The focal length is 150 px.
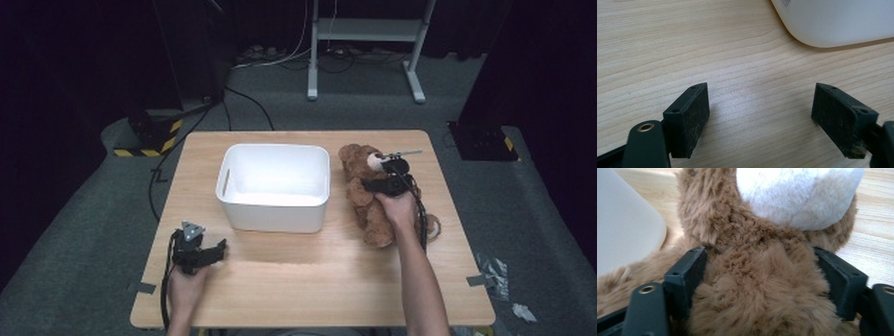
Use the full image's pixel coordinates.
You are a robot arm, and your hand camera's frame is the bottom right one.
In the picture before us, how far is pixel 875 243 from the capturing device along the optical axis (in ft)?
0.492

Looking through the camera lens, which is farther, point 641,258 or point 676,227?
point 676,227

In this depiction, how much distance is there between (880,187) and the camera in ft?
0.562

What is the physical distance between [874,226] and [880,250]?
0.027 meters

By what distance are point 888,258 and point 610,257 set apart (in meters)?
0.254

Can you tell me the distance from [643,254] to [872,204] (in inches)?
10.04

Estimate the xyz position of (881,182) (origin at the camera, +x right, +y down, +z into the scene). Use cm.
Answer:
(15.6, -8.0, 17.4)

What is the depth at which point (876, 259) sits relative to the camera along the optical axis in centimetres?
14.4

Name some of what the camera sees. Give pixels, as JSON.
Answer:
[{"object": "white muzzle", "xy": [801, 196]}, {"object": "furry torso", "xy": [761, 283]}]

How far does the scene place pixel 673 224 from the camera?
207 millimetres

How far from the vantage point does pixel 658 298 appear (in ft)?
0.196

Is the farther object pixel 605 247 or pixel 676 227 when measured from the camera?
pixel 676 227

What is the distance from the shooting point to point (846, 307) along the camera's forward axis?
70mm

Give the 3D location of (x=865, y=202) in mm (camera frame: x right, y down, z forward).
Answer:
(133, -55, 168)

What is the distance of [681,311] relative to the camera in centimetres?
7.1

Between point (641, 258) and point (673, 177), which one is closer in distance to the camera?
point (641, 258)

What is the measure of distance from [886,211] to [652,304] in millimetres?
220

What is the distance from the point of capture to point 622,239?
13.7 cm
